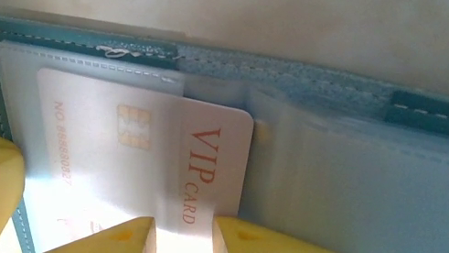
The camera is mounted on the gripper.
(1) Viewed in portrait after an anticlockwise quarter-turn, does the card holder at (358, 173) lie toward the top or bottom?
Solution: top
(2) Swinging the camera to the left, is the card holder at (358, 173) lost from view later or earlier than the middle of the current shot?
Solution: earlier
